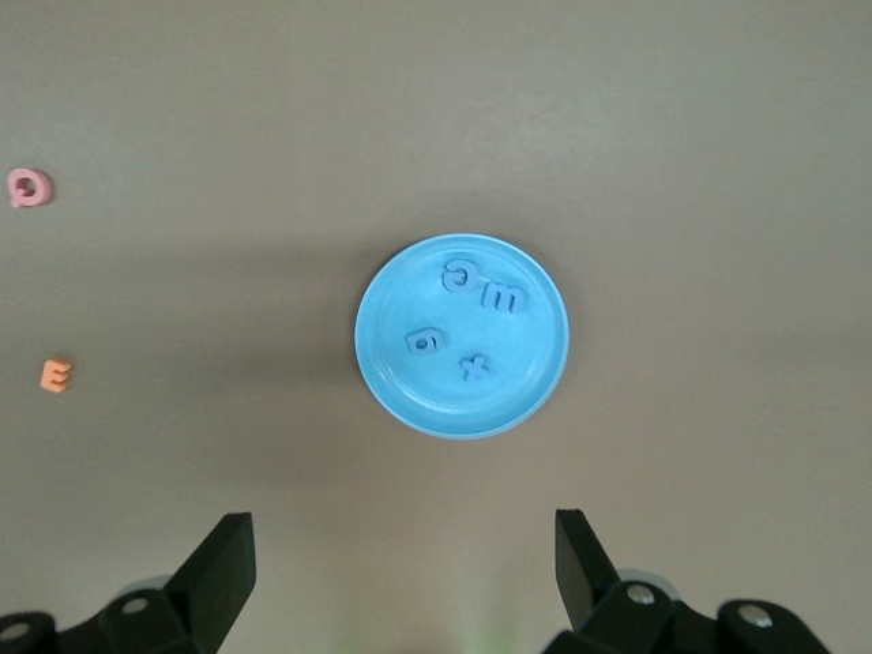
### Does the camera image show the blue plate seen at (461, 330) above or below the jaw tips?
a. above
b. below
a

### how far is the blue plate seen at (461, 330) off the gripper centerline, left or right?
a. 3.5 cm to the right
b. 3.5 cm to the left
a

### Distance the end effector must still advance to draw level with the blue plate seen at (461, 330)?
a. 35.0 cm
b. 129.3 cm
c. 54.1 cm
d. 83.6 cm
a

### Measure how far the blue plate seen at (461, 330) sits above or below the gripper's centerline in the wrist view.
1.8 cm up

